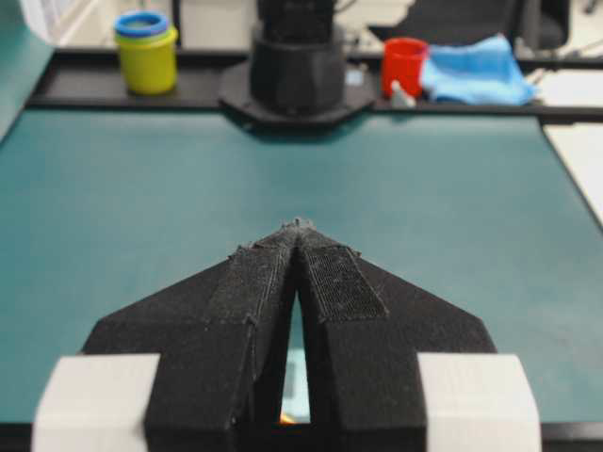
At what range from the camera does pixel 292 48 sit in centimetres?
73.1

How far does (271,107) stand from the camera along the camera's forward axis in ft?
2.602

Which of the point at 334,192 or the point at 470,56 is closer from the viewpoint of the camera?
the point at 334,192

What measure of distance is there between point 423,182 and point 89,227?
381 mm

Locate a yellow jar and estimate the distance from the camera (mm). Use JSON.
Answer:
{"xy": [147, 52], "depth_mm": 820}

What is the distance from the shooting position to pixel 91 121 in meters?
0.849

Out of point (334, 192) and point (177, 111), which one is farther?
point (177, 111)

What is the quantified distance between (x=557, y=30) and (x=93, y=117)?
162.1 centimetres

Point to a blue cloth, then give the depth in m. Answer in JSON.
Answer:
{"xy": [478, 71], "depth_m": 0.903}

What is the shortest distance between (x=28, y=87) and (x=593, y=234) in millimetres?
750

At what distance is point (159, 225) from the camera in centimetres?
63.0

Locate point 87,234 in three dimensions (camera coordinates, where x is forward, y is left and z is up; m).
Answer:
(0.614, 0.209, -0.013)

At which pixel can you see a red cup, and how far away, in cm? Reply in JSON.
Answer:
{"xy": [405, 63], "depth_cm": 82.6}

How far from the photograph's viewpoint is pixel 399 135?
0.819 m

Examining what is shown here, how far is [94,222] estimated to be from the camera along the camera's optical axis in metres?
0.633

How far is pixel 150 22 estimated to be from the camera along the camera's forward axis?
0.873m

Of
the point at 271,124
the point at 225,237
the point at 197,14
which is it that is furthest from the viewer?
the point at 197,14

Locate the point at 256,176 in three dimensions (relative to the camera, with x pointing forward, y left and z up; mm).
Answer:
(721, 41, 55)

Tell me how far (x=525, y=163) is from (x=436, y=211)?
17.4 cm

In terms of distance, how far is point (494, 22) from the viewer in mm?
1778
